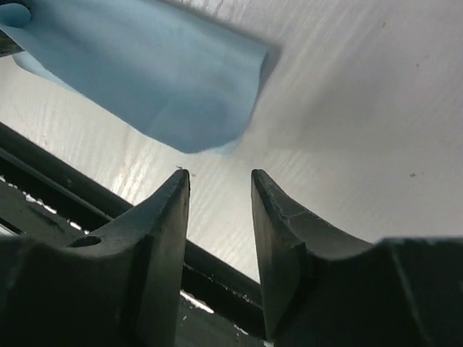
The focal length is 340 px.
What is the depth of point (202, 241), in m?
0.204
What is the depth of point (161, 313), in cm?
8.8
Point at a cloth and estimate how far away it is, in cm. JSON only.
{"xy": [137, 74], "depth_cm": 17.0}
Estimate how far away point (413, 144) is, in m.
0.143
